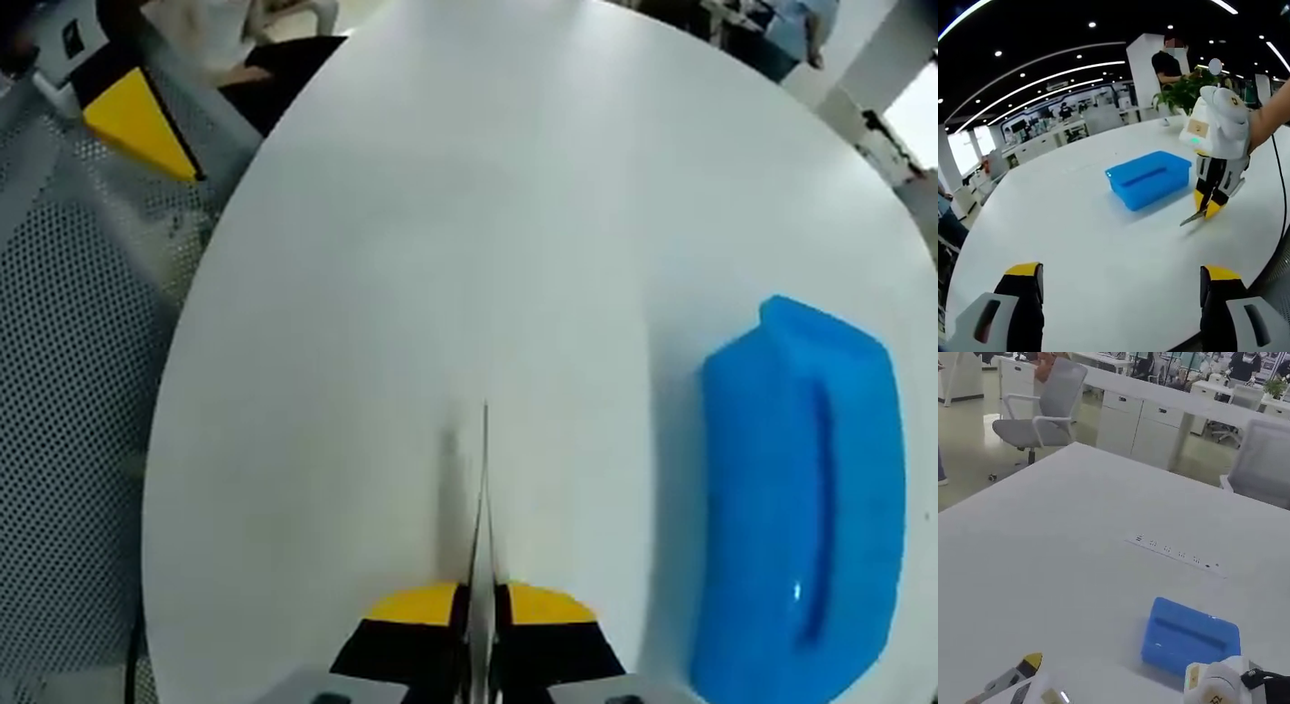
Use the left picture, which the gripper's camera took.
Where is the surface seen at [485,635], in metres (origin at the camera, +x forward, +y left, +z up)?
(0.103, -0.005, -0.095)

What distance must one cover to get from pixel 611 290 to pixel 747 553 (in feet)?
0.398

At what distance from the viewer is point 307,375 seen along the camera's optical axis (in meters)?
0.135

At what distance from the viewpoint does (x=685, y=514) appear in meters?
0.126

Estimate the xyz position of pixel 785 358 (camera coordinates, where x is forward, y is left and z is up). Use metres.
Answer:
(0.093, -0.103, 0.001)

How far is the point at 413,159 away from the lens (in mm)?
178

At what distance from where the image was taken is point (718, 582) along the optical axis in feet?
0.347

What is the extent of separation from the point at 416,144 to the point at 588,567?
212 mm

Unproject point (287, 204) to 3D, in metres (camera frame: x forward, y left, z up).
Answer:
(0.163, 0.088, 0.075)

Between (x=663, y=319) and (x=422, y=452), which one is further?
(x=663, y=319)

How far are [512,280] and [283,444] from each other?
0.110 m

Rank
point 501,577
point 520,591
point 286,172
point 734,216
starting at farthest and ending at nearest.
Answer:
point 734,216
point 286,172
point 501,577
point 520,591

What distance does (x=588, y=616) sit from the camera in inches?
2.84

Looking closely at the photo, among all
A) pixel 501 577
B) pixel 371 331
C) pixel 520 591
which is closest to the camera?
pixel 520 591

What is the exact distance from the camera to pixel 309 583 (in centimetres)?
10.8

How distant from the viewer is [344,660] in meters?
0.055

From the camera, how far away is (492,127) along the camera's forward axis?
19.3 cm

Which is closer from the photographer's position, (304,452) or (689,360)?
(304,452)

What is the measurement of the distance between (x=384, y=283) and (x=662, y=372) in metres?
0.121

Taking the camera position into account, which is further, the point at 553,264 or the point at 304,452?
the point at 553,264

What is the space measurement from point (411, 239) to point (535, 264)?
2.13 inches

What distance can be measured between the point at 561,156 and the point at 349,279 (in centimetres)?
13.2

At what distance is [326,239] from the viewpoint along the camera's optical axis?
157 mm
